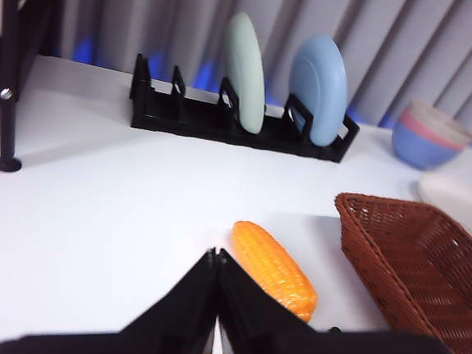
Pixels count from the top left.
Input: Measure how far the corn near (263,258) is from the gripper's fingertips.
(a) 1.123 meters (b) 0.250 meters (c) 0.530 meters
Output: b
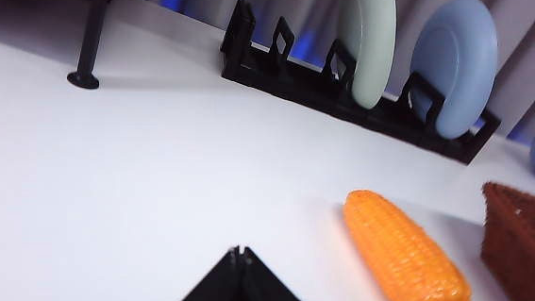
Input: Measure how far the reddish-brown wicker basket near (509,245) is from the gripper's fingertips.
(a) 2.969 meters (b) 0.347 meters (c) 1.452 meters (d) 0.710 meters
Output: b
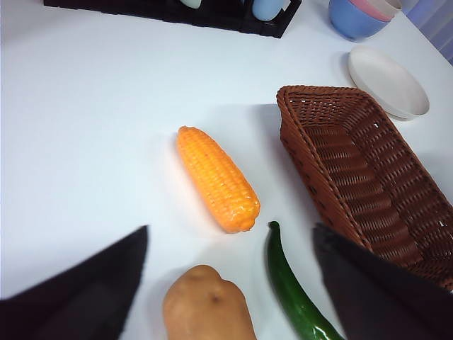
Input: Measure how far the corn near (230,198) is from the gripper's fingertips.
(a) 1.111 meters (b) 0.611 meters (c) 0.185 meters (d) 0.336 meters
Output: c
